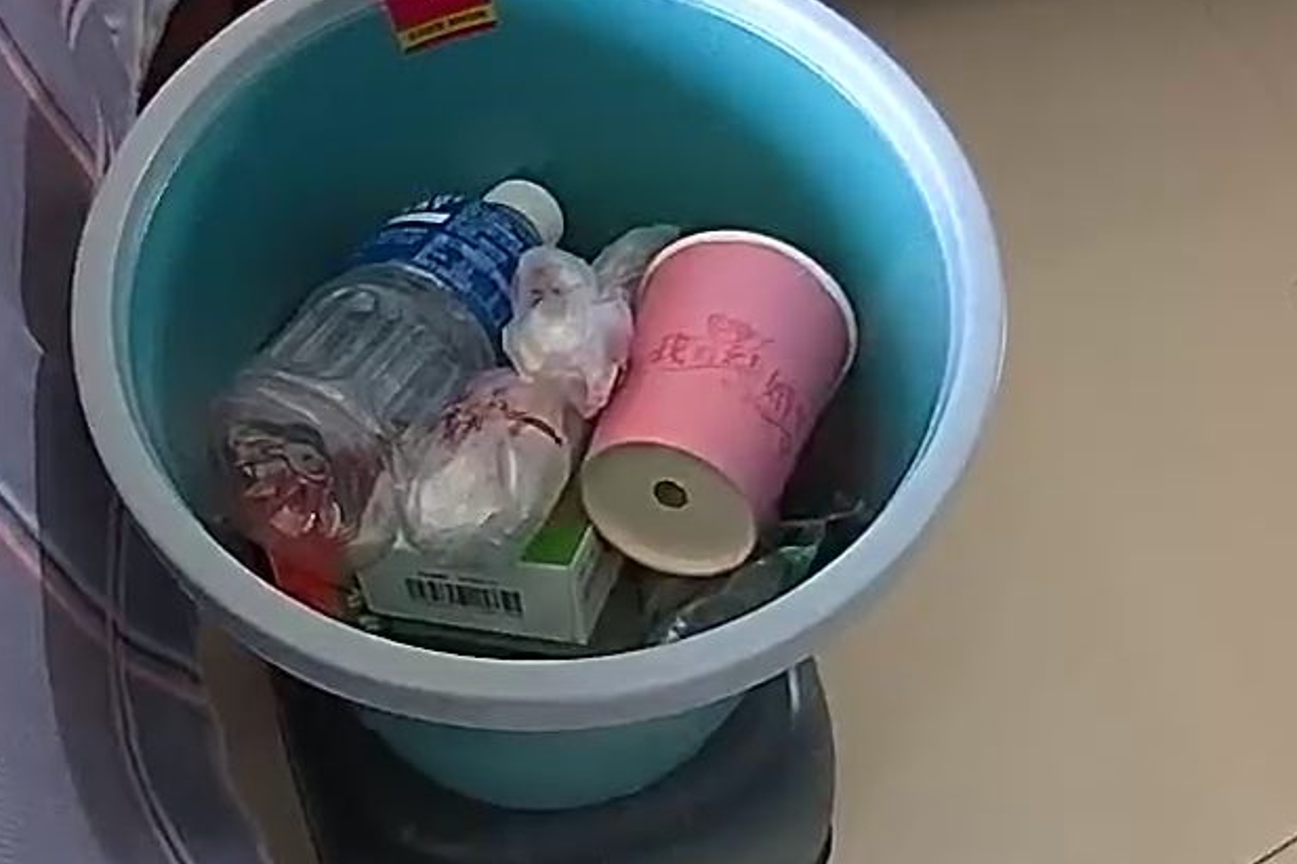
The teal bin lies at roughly 38.0 cm from the camera.
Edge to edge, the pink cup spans 5.3 cm.
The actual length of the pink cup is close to 10.3 cm.
